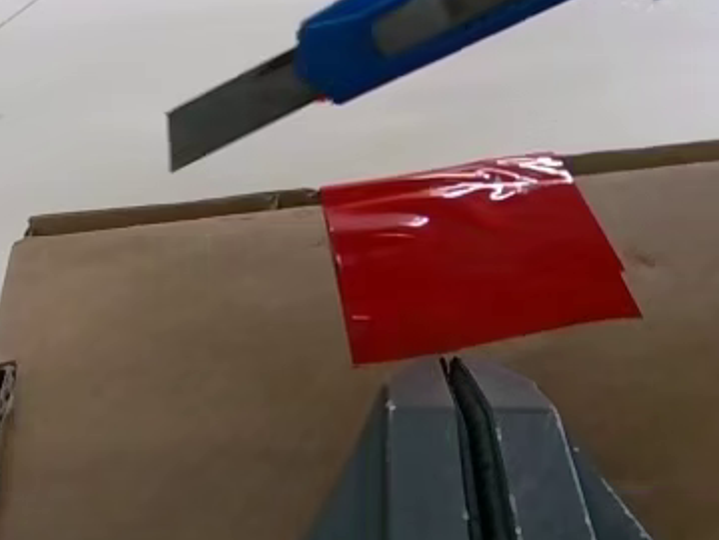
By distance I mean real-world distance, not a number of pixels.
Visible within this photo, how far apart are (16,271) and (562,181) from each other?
0.10 meters

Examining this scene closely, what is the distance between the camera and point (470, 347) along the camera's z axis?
118 millimetres

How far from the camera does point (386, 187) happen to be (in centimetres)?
14.9

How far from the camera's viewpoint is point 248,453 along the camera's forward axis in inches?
4.30

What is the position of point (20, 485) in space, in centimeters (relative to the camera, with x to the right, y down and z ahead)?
(-4.5, 2.9, 10.5)

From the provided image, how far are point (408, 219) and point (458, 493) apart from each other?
8.3 cm

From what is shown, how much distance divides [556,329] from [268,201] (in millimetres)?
59

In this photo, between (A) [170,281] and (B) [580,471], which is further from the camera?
(A) [170,281]

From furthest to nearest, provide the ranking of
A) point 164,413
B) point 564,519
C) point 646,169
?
point 646,169 > point 164,413 > point 564,519

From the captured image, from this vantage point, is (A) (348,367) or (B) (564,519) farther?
(A) (348,367)

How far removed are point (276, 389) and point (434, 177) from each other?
5.5cm

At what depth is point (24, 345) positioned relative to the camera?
0.405 feet

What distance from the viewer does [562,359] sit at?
0.387 feet

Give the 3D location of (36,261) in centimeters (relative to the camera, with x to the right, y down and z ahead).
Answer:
(-5.5, -0.1, 13.8)

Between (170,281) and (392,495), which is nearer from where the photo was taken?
(392,495)

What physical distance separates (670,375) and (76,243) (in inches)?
4.02

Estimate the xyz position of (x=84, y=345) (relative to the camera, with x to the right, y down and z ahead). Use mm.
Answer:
(-42, 12, 124)

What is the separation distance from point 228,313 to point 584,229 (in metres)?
0.06

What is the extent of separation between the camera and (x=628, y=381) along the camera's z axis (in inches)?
4.55

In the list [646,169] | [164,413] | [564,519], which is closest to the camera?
[564,519]

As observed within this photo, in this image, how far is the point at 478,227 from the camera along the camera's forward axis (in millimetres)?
141

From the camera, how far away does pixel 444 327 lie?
12.2 centimetres

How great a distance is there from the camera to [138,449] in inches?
4.40
